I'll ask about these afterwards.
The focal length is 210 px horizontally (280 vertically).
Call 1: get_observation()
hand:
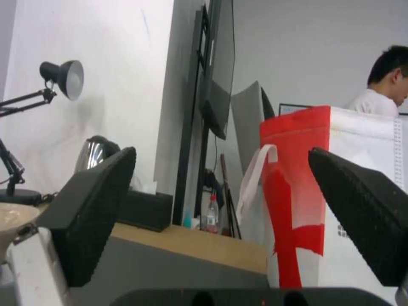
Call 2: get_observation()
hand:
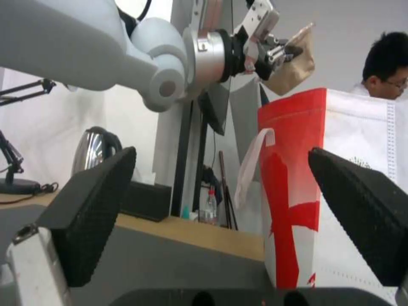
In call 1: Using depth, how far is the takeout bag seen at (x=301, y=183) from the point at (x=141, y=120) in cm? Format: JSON {"value_cm": 78.0}
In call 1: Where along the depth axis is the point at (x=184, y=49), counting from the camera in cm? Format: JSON {"value_cm": 111.0}
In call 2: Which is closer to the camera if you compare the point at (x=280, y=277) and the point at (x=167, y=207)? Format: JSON {"value": "point at (x=280, y=277)"}
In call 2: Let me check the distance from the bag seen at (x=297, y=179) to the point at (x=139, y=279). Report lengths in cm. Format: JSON {"value_cm": 31.4}
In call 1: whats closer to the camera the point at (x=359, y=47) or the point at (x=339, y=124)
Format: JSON {"value": "point at (x=339, y=124)"}
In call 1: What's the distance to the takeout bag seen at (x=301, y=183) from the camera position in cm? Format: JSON {"value_cm": 31.0}
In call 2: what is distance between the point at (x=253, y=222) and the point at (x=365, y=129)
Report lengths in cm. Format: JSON {"value_cm": 279.9}
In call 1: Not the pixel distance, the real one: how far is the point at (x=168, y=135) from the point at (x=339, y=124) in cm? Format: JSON {"value_cm": 82.8}
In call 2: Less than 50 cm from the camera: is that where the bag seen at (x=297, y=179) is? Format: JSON {"value": true}
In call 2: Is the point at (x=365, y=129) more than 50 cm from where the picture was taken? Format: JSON {"value": false}
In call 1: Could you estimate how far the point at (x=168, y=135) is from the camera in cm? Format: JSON {"value_cm": 103.3}
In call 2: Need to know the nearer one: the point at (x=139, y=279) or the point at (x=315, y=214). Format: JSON {"value": "point at (x=315, y=214)"}
